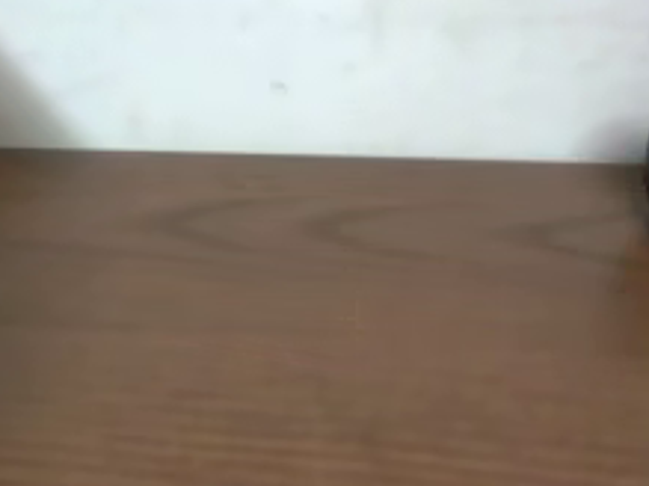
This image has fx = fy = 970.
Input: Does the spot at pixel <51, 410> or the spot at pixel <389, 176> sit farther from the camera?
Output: The spot at pixel <389, 176>.
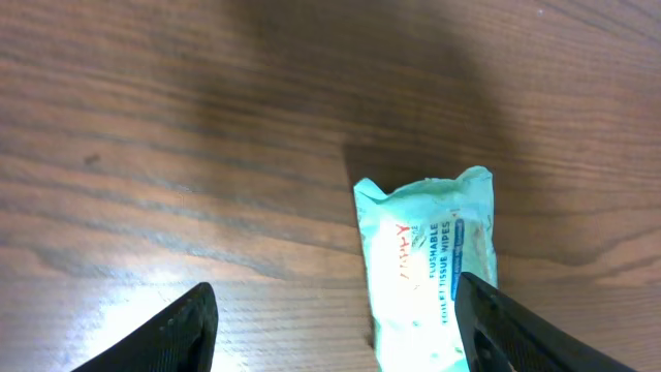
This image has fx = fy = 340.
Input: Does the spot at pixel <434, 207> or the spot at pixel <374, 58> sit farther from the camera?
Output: The spot at pixel <374, 58>.
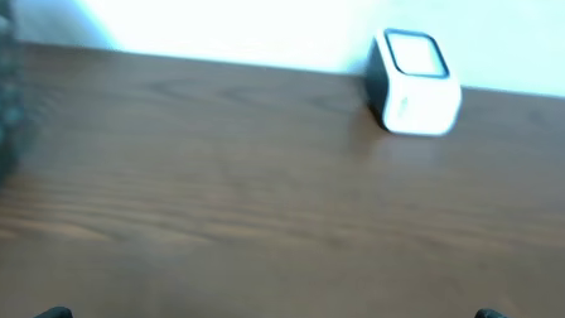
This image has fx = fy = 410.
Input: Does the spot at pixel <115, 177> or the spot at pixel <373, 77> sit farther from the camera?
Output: The spot at pixel <373, 77>.
